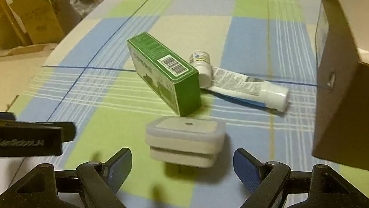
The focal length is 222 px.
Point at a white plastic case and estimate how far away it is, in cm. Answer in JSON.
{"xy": [185, 141], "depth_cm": 16.9}
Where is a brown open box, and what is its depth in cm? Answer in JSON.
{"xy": [340, 84], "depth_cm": 14.7}
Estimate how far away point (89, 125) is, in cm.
26.1
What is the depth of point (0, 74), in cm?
96.4
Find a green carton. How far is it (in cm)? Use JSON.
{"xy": [165, 72], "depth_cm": 22.5}
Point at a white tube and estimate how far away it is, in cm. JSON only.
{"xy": [248, 88], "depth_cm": 24.5}
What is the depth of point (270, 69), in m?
0.290
